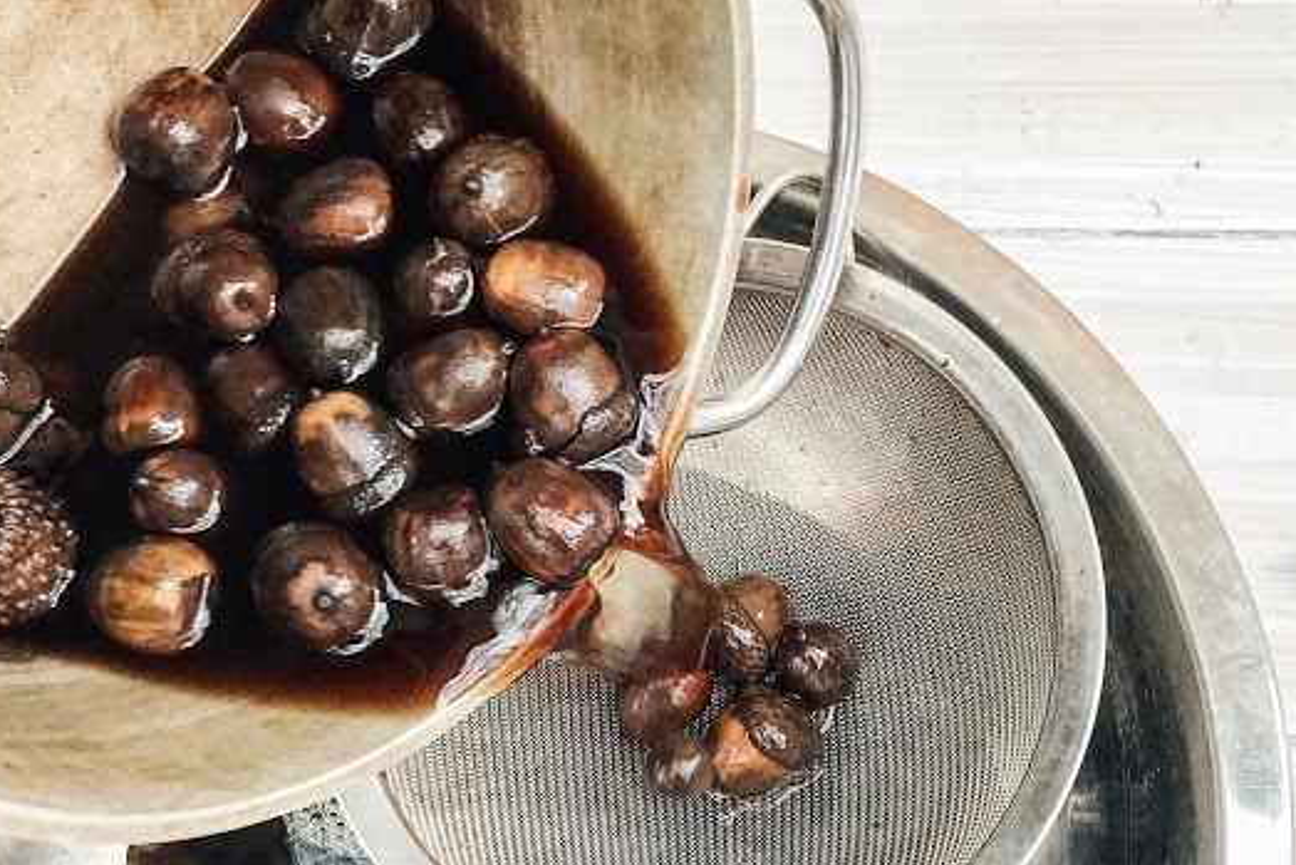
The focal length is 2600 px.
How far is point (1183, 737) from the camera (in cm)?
58.0
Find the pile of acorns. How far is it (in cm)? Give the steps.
Pixel: (757, 705)
Opposite edges: (652, 779), (828, 625)
Apparent size = sqrt((828 - 652)^2 + (779 - 625)^2) = 234 px
Actual size: about 5.4 cm
Distance from the camera = focal length * actual size / apparent size = 2600 * 5.4 / 234 = 60.0 cm
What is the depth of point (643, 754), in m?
0.615
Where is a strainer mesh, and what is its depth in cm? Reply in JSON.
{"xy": [893, 752], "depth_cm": 61.5}
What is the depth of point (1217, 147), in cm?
71.4
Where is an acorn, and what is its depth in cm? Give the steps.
Pixel: (318, 588)
Opposite edges: (263, 541), (375, 638)
Apparent size = sqrt((375 - 263)^2 + (638 - 541)^2) = 148 px
Actual size: about 2.9 cm
Distance from the camera = focal length * actual size / apparent size = 2600 * 2.9 / 148 = 50.9 cm
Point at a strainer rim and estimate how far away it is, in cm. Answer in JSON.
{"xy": [1002, 841], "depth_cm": 57.4}
